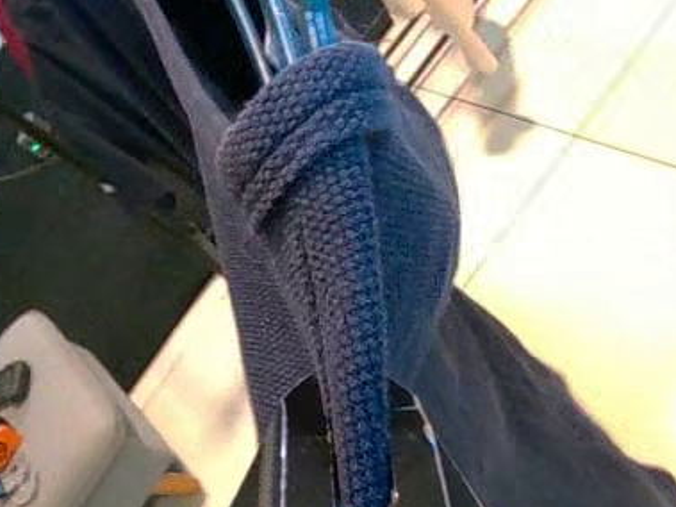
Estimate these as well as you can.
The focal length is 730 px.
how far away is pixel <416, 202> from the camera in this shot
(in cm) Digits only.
9.9

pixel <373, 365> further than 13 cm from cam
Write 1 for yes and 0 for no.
0

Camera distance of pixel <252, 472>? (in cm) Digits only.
8.0

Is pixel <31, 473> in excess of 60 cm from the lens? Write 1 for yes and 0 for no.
1

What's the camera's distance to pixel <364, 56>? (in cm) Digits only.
9.3

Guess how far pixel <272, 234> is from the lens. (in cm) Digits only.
8.9

